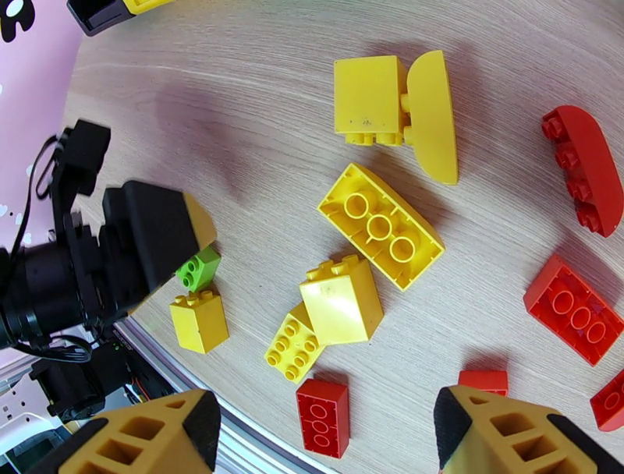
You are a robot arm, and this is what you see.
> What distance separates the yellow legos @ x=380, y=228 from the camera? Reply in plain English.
About 16.7 cm from the camera.
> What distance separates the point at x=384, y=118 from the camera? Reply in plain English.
About 14.0 cm from the camera.
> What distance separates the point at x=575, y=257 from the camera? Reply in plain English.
About 13.9 cm from the camera.
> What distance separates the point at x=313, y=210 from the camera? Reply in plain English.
About 20.1 cm from the camera.
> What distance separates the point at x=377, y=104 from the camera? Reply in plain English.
About 13.9 cm from the camera.
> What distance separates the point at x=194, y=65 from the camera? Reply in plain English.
About 21.6 cm from the camera.
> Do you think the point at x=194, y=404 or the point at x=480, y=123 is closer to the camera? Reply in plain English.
Closer: the point at x=194, y=404
